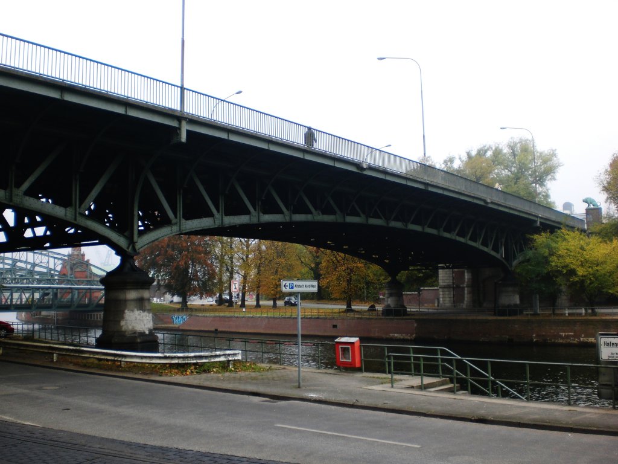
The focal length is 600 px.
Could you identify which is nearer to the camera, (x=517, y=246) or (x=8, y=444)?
(x=8, y=444)

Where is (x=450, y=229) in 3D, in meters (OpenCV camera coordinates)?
(11.92, -0.18, 50.41)

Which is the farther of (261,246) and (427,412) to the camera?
(261,246)

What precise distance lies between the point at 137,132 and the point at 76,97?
3676mm

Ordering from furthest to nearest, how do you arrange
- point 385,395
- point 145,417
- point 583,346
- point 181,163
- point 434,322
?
point 434,322 → point 583,346 → point 181,163 → point 385,395 → point 145,417

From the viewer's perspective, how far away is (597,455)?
881 cm

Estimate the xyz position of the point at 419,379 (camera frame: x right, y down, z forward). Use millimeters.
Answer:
(3246, 4349, 17641)

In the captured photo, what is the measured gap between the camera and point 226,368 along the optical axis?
19719mm

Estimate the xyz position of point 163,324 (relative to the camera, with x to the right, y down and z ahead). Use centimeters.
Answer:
(-1770, 1123, 7300)

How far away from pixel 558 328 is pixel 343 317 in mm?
19668

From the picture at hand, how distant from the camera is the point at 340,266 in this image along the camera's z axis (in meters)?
66.7

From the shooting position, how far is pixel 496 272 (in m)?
71.6

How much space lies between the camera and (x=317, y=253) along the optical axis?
3061 inches

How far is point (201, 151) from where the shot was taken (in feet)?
84.1

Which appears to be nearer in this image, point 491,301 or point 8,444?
point 8,444

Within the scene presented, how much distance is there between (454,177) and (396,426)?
33.1 meters

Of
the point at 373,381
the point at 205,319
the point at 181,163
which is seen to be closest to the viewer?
the point at 373,381

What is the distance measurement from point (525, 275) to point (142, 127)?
4233 centimetres

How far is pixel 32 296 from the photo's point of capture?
7150cm

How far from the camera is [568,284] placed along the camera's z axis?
5216 cm

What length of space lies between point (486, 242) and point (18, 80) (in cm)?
4523

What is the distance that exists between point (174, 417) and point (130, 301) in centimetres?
1170

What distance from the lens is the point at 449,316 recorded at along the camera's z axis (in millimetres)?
54938
